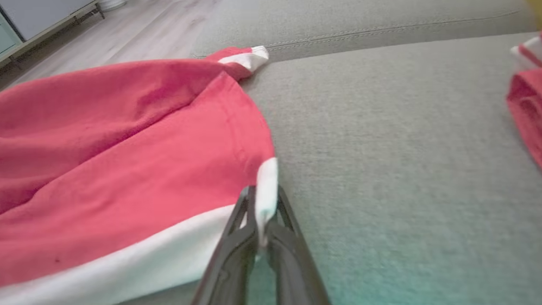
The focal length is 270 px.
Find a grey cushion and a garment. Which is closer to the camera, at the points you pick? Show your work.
Grey cushion: pixel (310, 4), depth: about 42.4 cm
Garment: pixel (86, 175), depth: about 16.6 cm
Depths: 16.6 < 42.4
Answer: garment
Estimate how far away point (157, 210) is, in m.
0.14
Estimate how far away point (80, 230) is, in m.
0.14
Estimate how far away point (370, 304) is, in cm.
9.8
